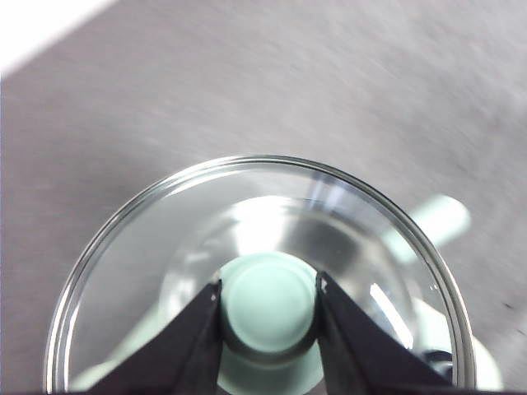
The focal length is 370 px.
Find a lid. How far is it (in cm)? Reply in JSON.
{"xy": [295, 213], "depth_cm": 18.2}
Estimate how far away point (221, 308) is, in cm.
10.9
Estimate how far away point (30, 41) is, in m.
0.49
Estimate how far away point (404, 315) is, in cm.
15.9
